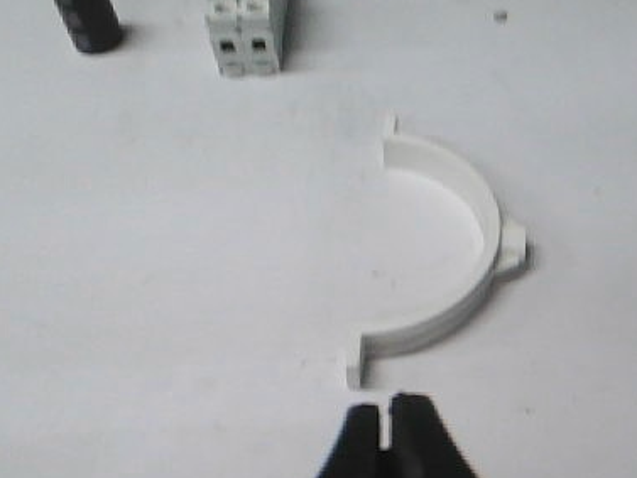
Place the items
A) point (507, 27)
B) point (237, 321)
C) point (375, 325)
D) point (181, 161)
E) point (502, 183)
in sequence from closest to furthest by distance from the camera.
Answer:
1. point (375, 325)
2. point (237, 321)
3. point (502, 183)
4. point (181, 161)
5. point (507, 27)

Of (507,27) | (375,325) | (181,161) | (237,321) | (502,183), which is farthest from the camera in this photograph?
(507,27)

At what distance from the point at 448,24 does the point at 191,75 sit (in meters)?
0.155

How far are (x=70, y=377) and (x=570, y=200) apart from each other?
0.245 metres

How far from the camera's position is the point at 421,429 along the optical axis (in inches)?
4.01

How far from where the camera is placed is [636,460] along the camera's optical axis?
12.42 inches

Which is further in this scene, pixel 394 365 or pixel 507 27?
pixel 507 27

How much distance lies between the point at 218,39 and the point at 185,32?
0.202 feet

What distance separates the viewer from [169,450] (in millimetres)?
344

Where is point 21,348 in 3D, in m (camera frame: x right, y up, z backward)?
(-0.131, -0.049, -0.384)

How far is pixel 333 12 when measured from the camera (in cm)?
51.4

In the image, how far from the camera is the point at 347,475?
0.091 meters

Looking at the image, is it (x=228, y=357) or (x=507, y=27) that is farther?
(x=507, y=27)

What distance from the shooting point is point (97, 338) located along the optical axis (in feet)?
1.254

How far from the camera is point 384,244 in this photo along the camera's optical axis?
39.7 centimetres

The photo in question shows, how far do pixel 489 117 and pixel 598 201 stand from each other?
79 mm

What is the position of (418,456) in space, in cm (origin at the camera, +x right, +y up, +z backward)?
(1.1, -2.5, -9.4)

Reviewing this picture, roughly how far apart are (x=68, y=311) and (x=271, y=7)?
0.195m

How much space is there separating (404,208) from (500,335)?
85 mm

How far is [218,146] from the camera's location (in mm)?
451

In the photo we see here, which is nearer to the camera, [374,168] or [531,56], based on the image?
[374,168]

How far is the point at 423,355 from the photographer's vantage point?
356 mm

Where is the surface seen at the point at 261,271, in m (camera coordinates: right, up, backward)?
(-0.027, -0.015, -0.395)
